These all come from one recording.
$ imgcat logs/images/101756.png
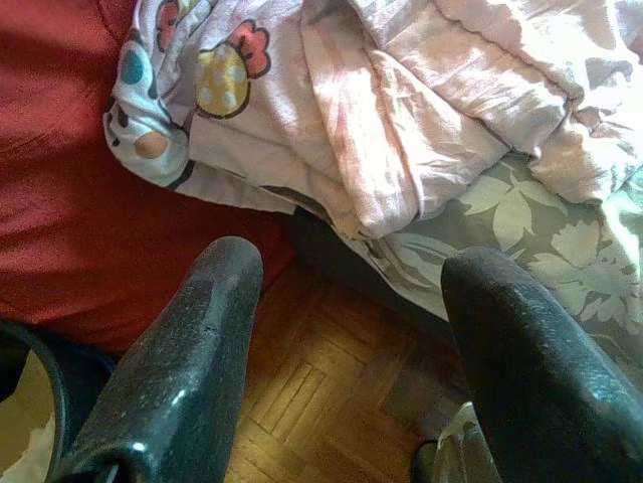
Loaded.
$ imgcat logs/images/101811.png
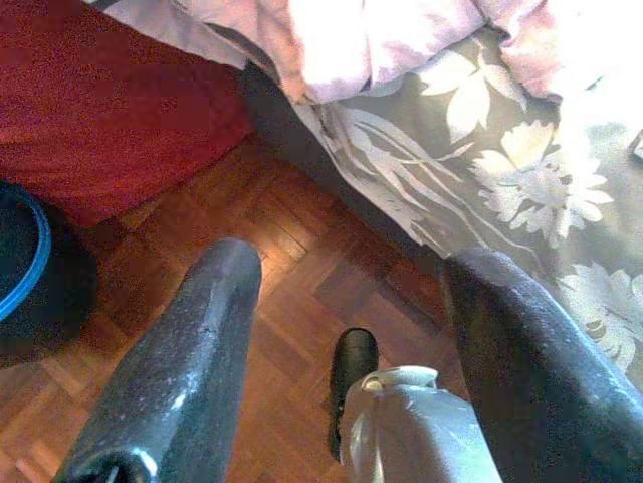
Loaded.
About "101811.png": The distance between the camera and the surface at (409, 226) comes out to 0.492m.
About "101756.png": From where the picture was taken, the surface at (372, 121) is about 0.334m away.
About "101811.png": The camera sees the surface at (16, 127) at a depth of 0.457m.
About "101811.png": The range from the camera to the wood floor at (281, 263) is 0.703m.
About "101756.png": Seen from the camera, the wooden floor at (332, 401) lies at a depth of 0.683m.
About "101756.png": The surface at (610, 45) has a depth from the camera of 0.296m.
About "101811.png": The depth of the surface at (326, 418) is 0.651m.
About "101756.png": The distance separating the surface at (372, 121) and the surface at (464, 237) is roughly 0.137m.
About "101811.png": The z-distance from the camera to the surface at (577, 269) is 0.341m.
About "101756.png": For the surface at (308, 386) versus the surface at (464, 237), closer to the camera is the surface at (464, 237).
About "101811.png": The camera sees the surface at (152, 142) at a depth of 0.576m.
